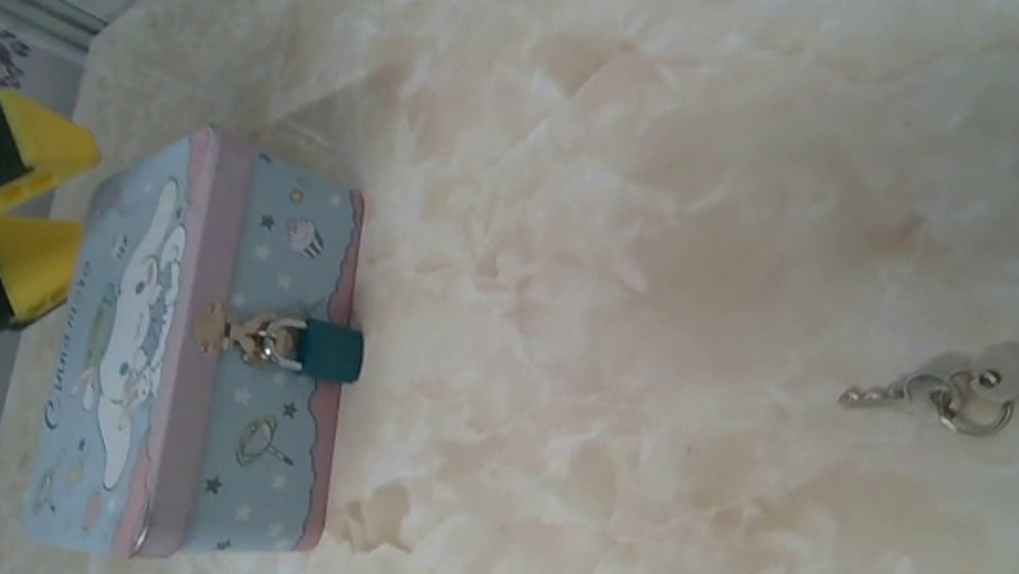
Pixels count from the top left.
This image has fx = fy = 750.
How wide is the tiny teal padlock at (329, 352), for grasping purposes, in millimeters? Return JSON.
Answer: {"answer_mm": 24}
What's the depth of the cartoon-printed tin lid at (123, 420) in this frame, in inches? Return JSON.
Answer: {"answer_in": 11.3}
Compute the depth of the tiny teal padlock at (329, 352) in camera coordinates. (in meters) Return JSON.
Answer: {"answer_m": 0.316}
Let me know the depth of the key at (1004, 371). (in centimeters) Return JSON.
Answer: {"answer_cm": 17.5}
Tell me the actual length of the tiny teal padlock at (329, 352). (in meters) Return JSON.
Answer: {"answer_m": 0.045}
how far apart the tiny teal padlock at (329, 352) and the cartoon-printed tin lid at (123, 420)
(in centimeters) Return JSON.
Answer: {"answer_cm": 8.1}
